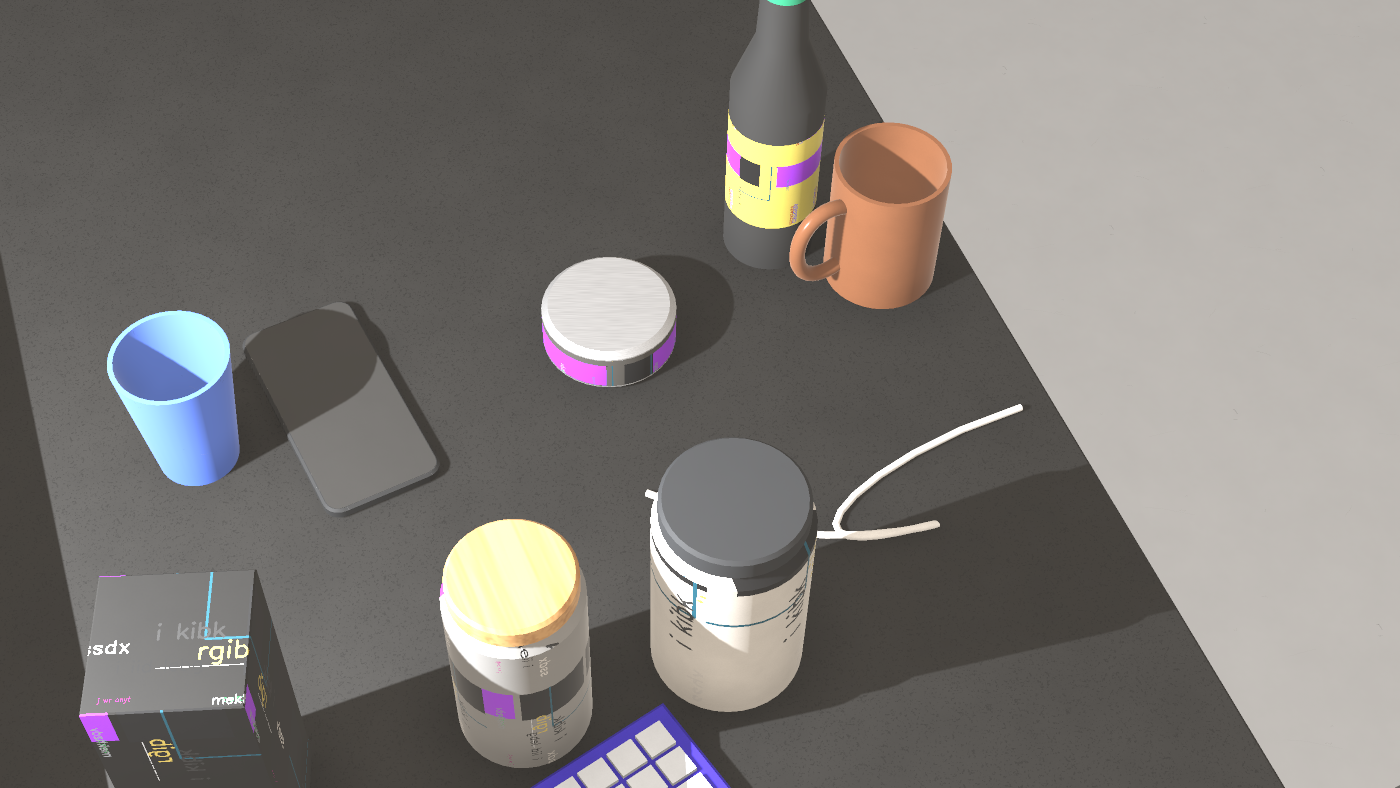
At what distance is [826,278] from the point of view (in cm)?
126.6

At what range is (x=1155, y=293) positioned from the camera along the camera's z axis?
7.440ft

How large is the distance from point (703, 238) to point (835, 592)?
0.286 meters

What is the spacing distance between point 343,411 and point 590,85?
0.332 metres

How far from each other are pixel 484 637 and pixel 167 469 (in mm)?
304

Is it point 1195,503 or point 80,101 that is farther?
point 1195,503

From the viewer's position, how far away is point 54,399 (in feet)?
3.912

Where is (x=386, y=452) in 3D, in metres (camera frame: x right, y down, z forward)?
(-0.190, 0.035, 1.163)

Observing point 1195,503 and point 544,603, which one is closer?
point 544,603

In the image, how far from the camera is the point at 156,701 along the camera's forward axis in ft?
2.812

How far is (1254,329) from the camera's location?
2237 mm

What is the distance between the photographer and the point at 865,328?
1241 mm

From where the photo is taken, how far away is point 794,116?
45.69 inches

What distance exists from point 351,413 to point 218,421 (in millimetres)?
93

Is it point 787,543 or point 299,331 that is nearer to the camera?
point 787,543

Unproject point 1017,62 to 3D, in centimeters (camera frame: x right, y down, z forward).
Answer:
(41.5, -43.3, 250.5)

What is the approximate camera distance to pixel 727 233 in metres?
1.269
